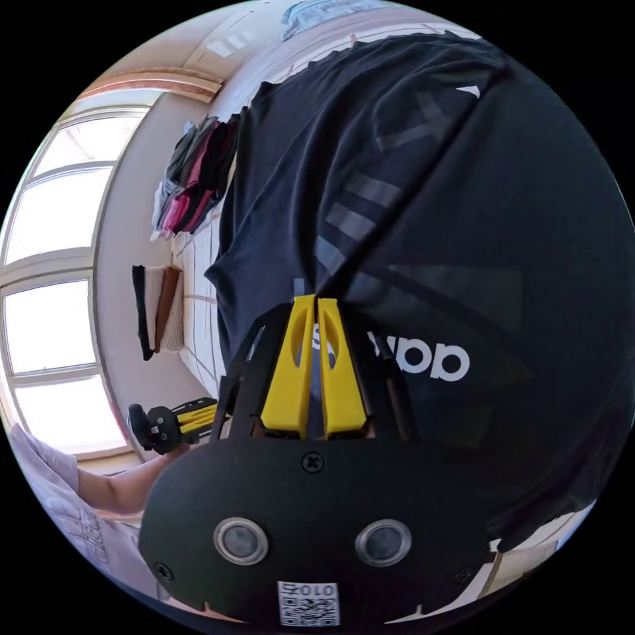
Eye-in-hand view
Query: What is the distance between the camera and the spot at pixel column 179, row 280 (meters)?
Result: Approximately 0.491 m.
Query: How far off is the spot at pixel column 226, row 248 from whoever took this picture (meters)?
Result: Close to 0.254 m.
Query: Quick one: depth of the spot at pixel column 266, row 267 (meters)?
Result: 0.196 m.
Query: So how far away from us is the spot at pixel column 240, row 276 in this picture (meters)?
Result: Close to 0.225 m.
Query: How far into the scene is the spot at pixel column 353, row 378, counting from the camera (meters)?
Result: Roughly 0.074 m.
